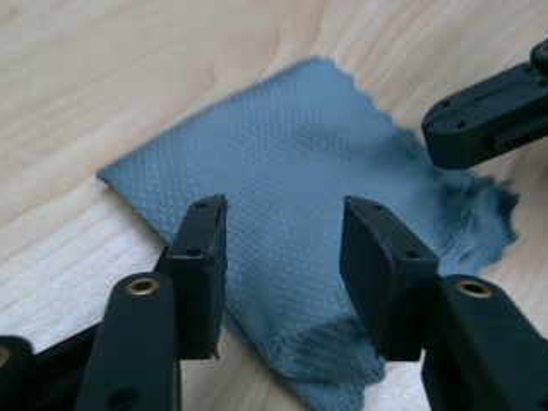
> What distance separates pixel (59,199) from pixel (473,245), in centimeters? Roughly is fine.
They're about 16 cm apart.
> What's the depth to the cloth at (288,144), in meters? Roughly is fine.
Close to 0.16 m.
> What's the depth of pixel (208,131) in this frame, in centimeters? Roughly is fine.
Its depth is about 15 cm.
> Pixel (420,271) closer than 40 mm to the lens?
No
